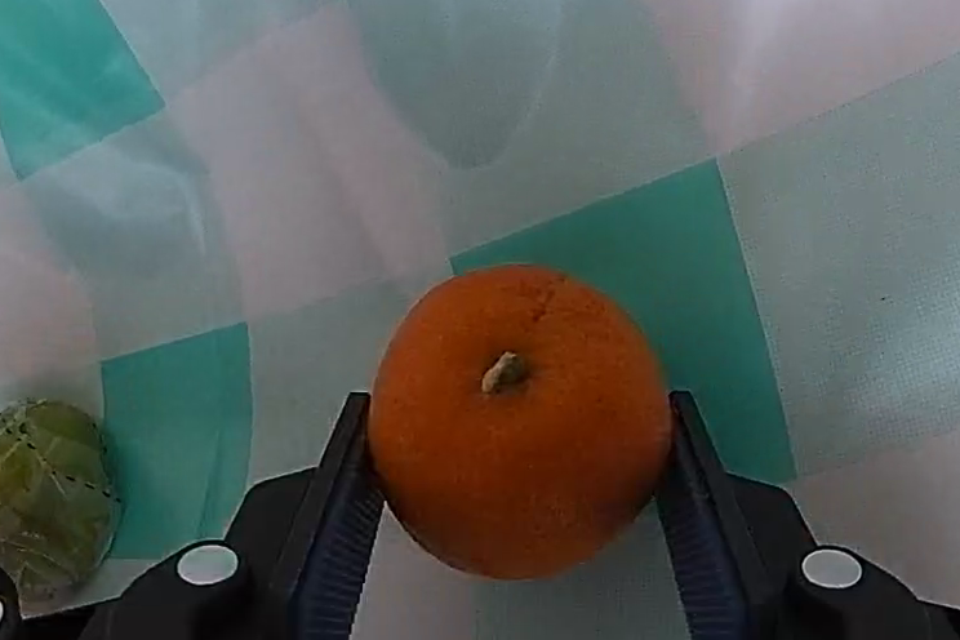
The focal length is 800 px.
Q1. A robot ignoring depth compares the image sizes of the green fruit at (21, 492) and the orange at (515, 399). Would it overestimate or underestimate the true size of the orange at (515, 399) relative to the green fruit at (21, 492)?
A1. overestimate

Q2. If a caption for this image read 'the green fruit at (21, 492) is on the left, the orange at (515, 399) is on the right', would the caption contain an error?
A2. no

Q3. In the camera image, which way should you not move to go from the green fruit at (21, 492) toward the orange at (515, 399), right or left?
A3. left

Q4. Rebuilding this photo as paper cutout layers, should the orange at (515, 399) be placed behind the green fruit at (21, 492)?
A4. no

